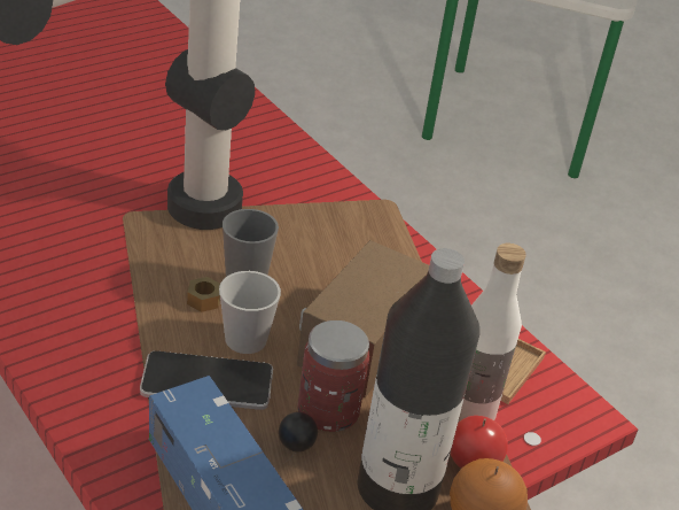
At what distance from the camera does the box at (x=223, y=470) appear?
Answer:
3.7 feet
Check which of the jar at (x=334, y=375) and the point at (x=669, y=225) is farther from the camera.
Answer:
the point at (x=669, y=225)
Which sits in front relative to the camera, the bottle at (x=494, y=334) or the point at (x=606, y=476)?
Answer:
the bottle at (x=494, y=334)
What's the distance to the point at (x=209, y=423) from the camera position?
Answer:
3.9 feet
How far off is the point at (x=260, y=381) from whoever took this picture?
Answer:
4.3 feet
Give the depth of the ball at (x=297, y=432) relative to the camera.
Answer:
4.0 feet
Does the point at (x=207, y=483) appear closer to the camera than the point at (x=198, y=329) in this picture? Answer yes or no.
Answer:
yes
is the camera less than 2 feet away from the point at (x=363, y=479)
Answer yes or no.
Answer:
no
